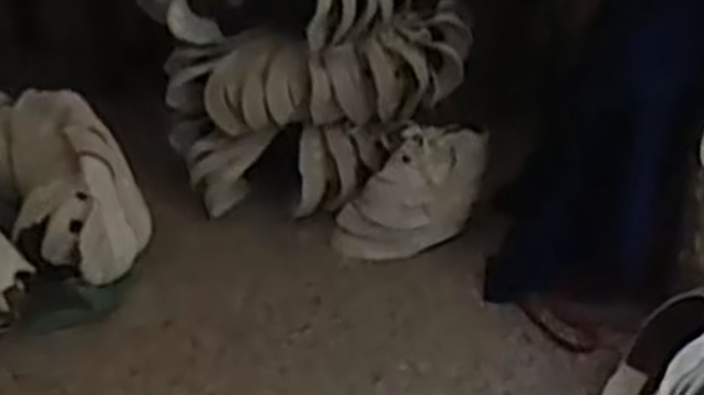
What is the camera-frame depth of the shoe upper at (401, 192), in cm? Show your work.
Opposite edges: (471, 129), (366, 260)
Real size across the line of sight: about 24.8 cm
Apparent size = sqrt((471 - 366)^2 + (260 - 129)^2) = 168 px
Focal length: about 1100 px
Depth = focal length * real size / apparent size = 1100 * 24.8 / 168 = 162.4 cm
